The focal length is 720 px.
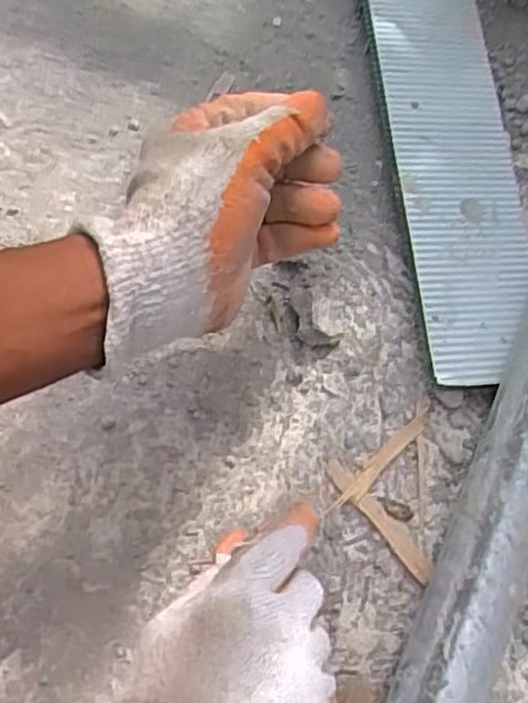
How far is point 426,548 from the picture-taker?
1.438 ft

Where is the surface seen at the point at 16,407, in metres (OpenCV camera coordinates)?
(-0.161, 0.036, 0.474)

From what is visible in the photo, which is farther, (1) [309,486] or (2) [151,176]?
(1) [309,486]

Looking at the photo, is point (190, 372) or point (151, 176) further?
point (190, 372)

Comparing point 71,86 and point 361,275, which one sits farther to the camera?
point 71,86

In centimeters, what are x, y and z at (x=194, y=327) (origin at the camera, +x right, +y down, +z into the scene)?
(-3.2, -1.1, 33.1)

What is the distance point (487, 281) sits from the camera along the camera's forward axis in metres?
0.469

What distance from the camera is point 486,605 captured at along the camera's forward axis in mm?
367

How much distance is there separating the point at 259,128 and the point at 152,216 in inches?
2.62

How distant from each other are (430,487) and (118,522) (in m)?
0.196

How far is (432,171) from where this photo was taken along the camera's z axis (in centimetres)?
48.8

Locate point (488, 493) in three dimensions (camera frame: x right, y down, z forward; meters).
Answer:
(0.122, 0.077, 0.388)

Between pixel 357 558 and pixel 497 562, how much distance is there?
0.308 feet

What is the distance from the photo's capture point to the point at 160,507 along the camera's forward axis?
45.3 centimetres

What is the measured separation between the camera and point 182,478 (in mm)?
457

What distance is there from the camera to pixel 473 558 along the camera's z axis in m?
0.376

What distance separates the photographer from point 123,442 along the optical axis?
1.529ft

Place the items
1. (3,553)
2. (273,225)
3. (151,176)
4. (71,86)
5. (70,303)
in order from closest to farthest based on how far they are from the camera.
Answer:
(70,303), (151,176), (273,225), (3,553), (71,86)

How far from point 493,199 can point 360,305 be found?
0.120 meters

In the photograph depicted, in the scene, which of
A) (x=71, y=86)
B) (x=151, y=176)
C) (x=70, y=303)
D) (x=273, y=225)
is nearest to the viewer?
(x=70, y=303)

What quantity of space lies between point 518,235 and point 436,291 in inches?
3.32

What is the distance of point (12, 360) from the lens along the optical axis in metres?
0.287

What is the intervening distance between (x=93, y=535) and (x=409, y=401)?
0.216 meters
